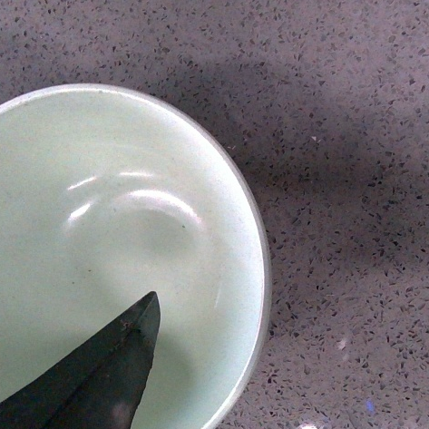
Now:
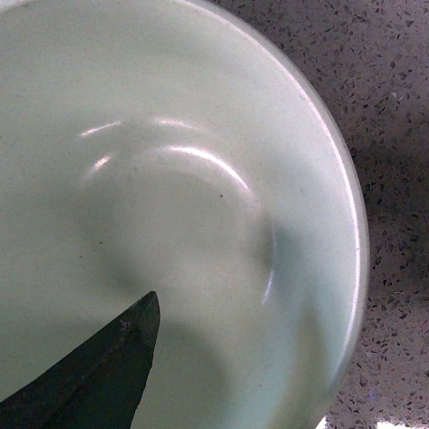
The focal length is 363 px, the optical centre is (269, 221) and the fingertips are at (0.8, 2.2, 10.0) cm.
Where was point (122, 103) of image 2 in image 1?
[100, 161]
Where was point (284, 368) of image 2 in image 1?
[233, 359]
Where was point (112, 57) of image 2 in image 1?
[90, 131]
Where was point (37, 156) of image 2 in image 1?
[36, 205]
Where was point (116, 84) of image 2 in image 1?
[94, 149]
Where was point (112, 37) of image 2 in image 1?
[88, 118]
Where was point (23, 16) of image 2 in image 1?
[24, 110]
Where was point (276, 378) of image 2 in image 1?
[227, 368]
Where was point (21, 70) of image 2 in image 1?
[22, 144]
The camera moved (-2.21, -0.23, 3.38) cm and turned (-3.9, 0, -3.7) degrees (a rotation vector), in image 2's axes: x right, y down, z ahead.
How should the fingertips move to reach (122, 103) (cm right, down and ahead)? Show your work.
Same point in image 1: (100, 161)
Lens distortion: small
Corrected for the turn = (100, 161) rotated by (3.9, 0, 3.7) degrees = (103, 124)
Shift in y = 124 − 103 = 21 px
Pixels from centre = 124 − 221 = -97 px
Depth = (focal length × move down − pixels from centre × move ahead) / shift = (363 × (-0.23) − (-97) × 3.38) / 21 = (-83.49 − (-327.86)) / 21 = 244.37 / 21 = 11.6 cm
Right of the camera = (x − centre x) × depth / focal length = (122 − 269) × 11.6 / 363 = -4.7 cm
Down from the camera = (y − centre y) × depth / focal length = (103 − 221) × 11.6 / 363 = -3.8 cm
Offset = (right, down, depth) − fingertips = (-4.7, -3.8, 11.6) − (0.8, 2.2, 10.0) = (-5.5, -6.0, 1.6) cm
Would the fingertips close on that exact spot? no
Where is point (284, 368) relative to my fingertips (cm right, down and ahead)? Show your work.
Same point in image 1: (233, 359)
Lens distortion: small
Corrected for the turn = (233, 359) rotated by (3.9, 0, 3.7) degrees = (226, 329)
Shift in x = 226 − 284 = -58 px
Pixels from centre = 226 − 269 = -43 px
Depth = (focal length × move right − pixels from centre × move ahead) / shift = (363 × (-2.21) − (-43) × 3.38) / (-58) = (-802.23 − (-145.34)) / (-58) = -656.89 / (-58) = 11.3 cm
Right of the camera = (x − centre x) × depth / focal length = (284 − 269) × 11.3 / 363 = 0.5 cm
Down from the camera = (y − centre y) × depth / focal length = (368 − 221) × 11.3 / 363 = 4.6 cm
Offset = (right, down, depth) − fingertips = (0.5, 4.6, 11.3) − (0.8, 2.2, 10.0) = (-0.3, 2.4, 1.3) cm
Would the fingertips close on that exact spot? no
